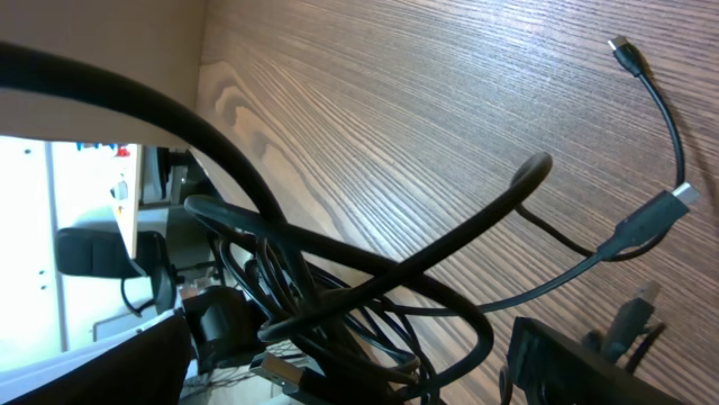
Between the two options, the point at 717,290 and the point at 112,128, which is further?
the point at 112,128

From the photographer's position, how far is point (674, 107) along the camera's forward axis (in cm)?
20.5

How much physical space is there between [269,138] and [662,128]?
47.2cm

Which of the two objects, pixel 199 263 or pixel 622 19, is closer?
pixel 622 19

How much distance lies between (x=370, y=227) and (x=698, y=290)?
0.269 metres

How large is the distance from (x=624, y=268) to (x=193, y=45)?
0.798 meters

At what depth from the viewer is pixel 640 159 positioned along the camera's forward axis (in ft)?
0.715

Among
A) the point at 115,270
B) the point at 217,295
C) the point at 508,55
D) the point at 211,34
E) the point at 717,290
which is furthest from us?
the point at 115,270

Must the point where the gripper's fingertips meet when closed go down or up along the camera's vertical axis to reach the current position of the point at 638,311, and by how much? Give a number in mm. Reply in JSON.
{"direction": "down", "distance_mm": 33}

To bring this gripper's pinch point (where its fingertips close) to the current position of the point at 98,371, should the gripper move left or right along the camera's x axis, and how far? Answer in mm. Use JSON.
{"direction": "left", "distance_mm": 45}

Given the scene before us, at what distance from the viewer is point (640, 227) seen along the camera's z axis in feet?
0.700

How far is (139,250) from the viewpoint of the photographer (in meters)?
2.317

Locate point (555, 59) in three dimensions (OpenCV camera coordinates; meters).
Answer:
(0.138, -0.098, 0.249)

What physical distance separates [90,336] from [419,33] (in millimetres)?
3395

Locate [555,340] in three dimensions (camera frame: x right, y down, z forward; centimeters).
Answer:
(4.3, 3.0, 7.8)

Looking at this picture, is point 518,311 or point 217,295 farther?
point 217,295

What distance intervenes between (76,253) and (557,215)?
2.827 meters

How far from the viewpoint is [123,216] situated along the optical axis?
82.04 inches

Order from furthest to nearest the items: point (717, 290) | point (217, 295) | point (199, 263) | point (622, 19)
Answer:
1. point (199, 263)
2. point (217, 295)
3. point (622, 19)
4. point (717, 290)

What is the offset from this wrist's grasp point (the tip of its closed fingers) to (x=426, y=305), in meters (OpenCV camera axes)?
(0.068, 0.065, 0.257)

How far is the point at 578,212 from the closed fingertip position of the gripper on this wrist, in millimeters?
216

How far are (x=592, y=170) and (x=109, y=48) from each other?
787 millimetres

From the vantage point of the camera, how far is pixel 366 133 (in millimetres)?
396

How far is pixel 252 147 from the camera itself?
23.85 inches

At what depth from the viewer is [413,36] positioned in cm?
33.9

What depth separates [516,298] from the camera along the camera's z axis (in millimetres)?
284

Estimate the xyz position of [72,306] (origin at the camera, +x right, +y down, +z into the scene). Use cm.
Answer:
(-202.9, 74.9, 258.1)
